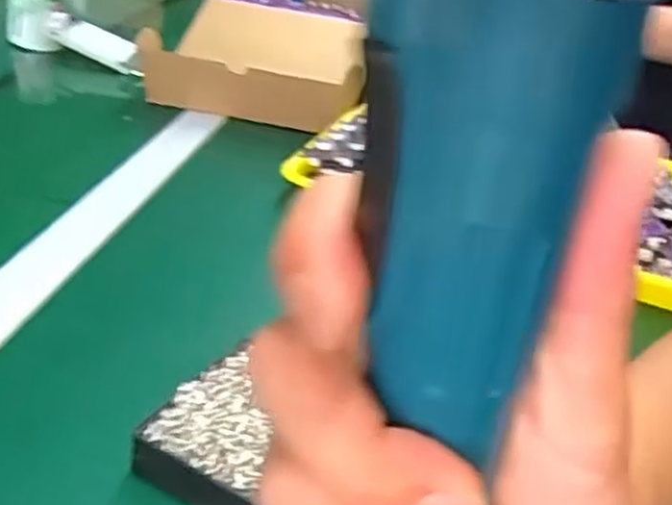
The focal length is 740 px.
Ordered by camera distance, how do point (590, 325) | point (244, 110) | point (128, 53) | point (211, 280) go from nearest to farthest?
point (590, 325)
point (211, 280)
point (244, 110)
point (128, 53)

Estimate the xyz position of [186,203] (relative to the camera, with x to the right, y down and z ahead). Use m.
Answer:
(-0.111, -0.036, 0.547)

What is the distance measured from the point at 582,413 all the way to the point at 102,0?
5.942 ft

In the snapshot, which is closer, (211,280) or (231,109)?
(211,280)

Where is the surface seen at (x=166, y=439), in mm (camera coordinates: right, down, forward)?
(-74, 81, 324)

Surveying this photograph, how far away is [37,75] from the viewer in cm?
87.8

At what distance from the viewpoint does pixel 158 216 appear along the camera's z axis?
1.722 feet

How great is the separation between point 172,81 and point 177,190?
207 millimetres

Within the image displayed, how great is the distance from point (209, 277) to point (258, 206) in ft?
0.270

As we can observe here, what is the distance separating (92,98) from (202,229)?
0.412m

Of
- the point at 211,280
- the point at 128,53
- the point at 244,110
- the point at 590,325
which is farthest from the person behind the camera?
the point at 128,53

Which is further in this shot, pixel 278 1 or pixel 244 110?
pixel 278 1

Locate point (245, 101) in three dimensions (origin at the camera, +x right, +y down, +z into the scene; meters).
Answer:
(-0.087, -0.145, 0.710)

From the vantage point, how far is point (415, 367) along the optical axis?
144 mm

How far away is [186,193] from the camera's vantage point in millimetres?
551

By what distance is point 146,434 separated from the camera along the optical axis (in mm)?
324

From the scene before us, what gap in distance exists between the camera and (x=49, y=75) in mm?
876

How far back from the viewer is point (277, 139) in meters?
0.659

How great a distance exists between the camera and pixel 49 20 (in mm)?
845

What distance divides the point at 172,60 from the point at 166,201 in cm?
21.1

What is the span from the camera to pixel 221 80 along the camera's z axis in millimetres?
696

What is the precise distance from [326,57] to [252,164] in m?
0.263
